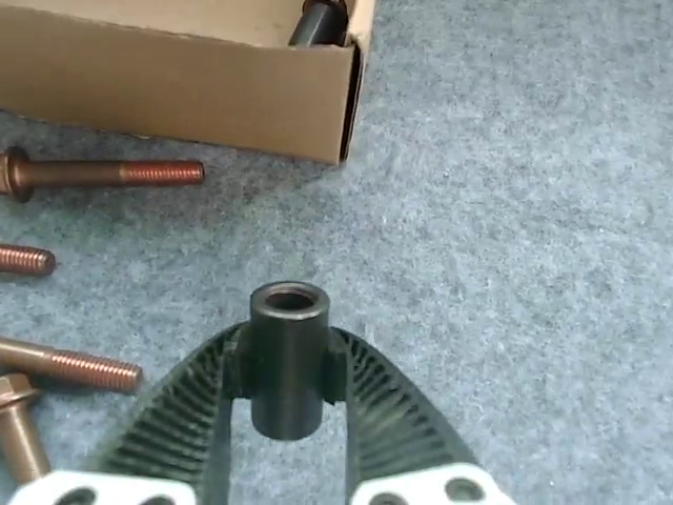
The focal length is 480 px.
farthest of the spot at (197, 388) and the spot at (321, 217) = The spot at (321, 217).
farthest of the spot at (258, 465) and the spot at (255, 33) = The spot at (255, 33).
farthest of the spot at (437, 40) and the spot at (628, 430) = The spot at (437, 40).
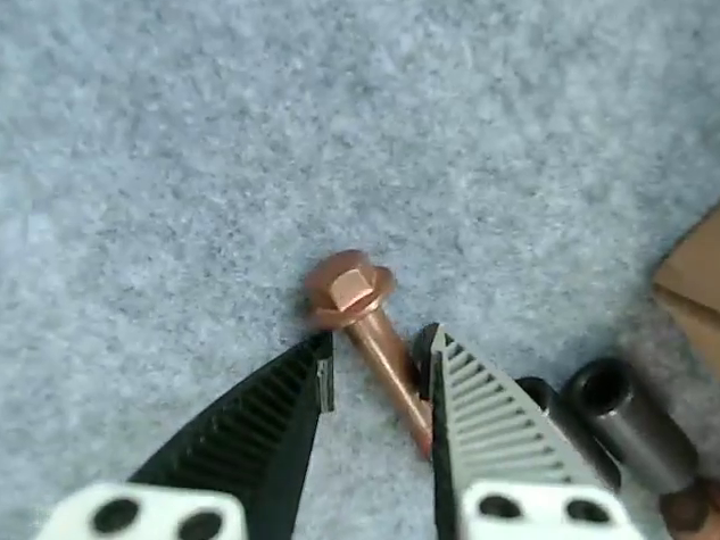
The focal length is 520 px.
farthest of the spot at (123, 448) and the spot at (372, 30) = The spot at (123, 448).
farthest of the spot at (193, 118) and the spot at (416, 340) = The spot at (416, 340).
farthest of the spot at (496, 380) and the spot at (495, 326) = The spot at (495, 326).
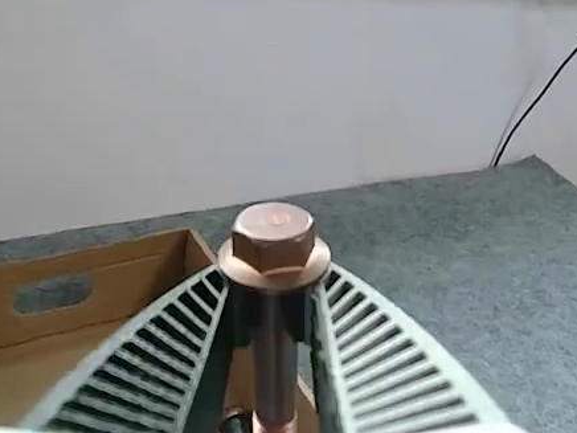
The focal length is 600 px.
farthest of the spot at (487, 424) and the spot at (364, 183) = The spot at (364, 183).
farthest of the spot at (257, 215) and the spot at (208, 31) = The spot at (208, 31).
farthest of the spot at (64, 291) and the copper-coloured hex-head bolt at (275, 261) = The spot at (64, 291).
